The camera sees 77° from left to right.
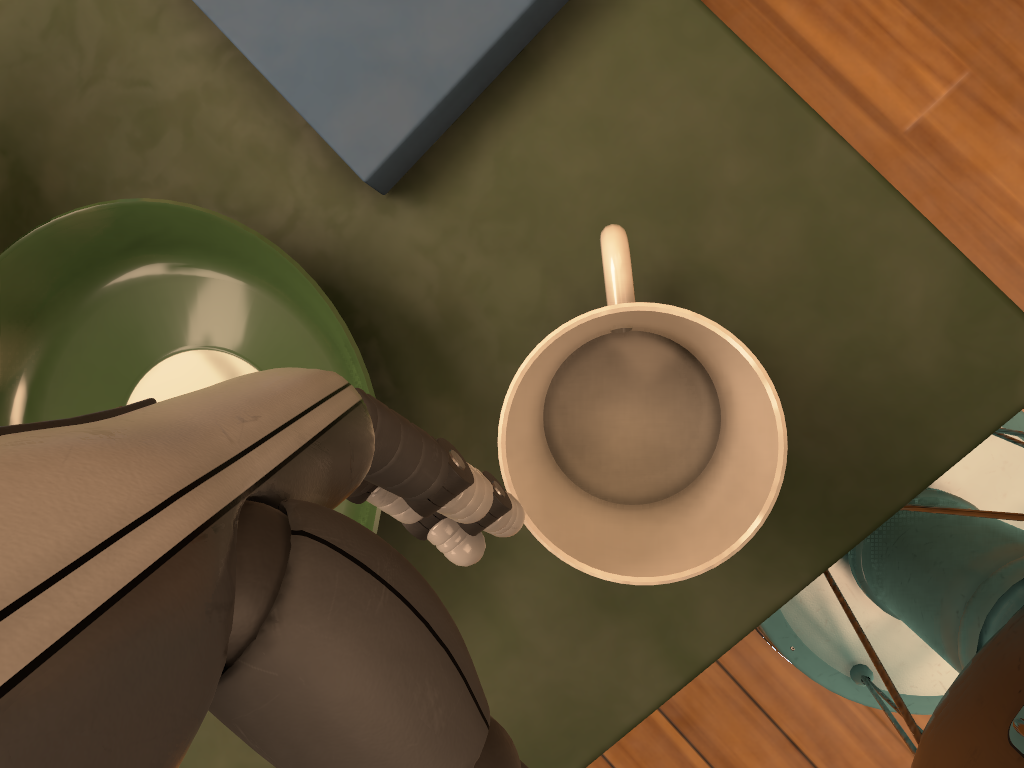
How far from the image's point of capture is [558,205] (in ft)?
1.126

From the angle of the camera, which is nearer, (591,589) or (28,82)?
(591,589)

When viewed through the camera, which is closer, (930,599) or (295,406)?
(295,406)

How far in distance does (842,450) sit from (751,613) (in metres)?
0.097

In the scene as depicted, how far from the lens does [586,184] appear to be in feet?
1.117

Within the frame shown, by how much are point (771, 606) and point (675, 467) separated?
8.9cm

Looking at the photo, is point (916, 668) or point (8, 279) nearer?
point (8, 279)

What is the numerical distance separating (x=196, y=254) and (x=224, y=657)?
1.072 ft

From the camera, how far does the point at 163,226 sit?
0.330m

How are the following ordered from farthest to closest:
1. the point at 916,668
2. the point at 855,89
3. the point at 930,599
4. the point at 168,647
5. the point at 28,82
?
the point at 855,89 > the point at 916,668 > the point at 930,599 > the point at 28,82 > the point at 168,647

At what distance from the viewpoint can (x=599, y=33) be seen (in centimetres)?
33.6

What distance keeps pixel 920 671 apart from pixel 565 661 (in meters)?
0.738

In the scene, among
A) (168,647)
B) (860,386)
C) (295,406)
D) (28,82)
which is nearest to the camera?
(168,647)

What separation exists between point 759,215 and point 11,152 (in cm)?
44.5

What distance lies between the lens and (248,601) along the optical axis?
76mm

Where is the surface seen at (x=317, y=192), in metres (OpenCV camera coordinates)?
(-0.111, -0.109, 0.364)

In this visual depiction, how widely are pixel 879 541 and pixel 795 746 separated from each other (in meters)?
0.574

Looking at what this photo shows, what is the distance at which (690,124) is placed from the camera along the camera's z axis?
331 mm

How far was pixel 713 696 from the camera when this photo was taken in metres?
1.148

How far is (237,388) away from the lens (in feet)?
0.345

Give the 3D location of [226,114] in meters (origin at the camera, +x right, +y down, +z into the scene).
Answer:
(-0.166, -0.157, 0.371)

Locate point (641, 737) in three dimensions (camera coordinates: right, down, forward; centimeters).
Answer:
(23.8, 64.9, 117.1)

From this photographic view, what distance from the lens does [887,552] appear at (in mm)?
750
